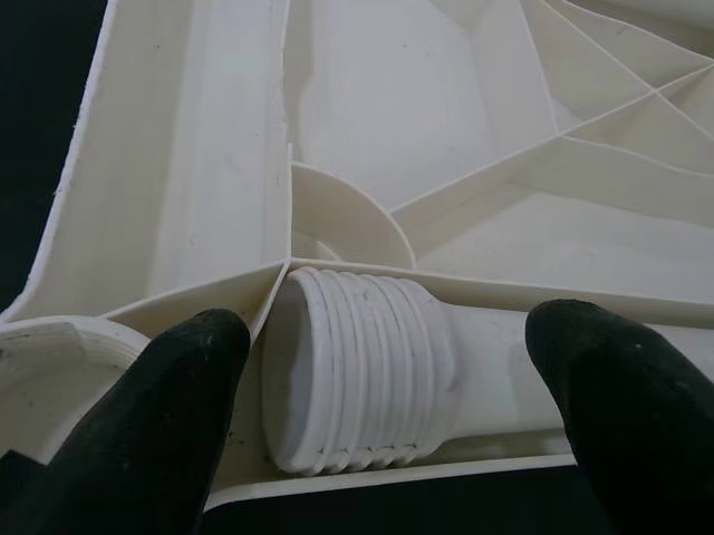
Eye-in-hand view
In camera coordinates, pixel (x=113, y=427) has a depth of 2.4 inches.
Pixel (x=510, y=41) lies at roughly 8.8 inches from the camera.
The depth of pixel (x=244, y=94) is 7.6 inches.
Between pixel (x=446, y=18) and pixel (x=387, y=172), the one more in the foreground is pixel (x=387, y=172).
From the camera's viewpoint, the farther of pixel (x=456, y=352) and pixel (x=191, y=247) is pixel (x=191, y=247).
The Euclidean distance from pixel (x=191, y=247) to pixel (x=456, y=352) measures 3.9 inches.
